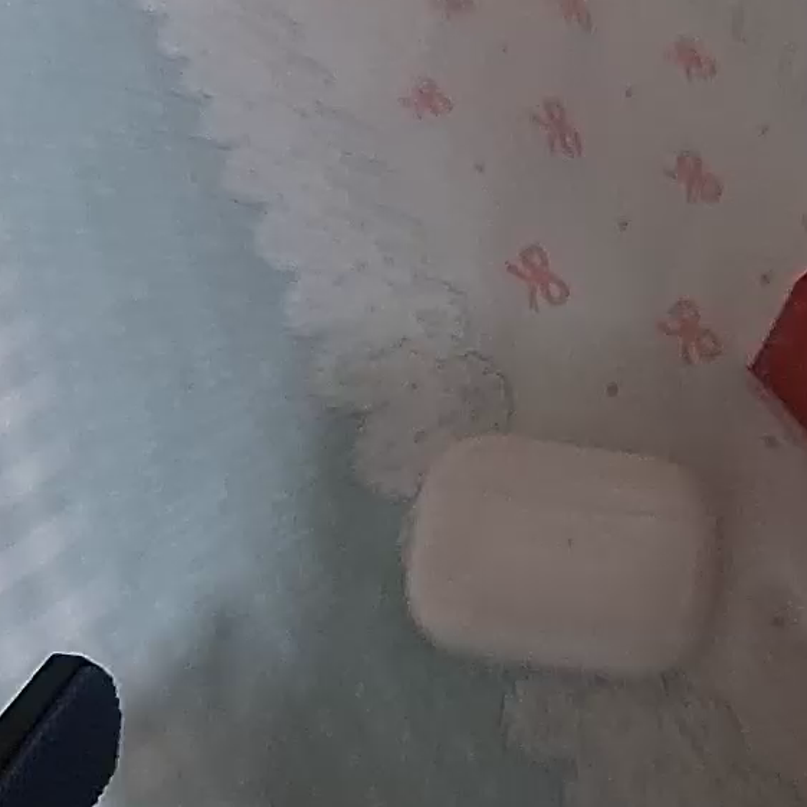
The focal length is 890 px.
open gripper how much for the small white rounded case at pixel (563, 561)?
6.4 cm
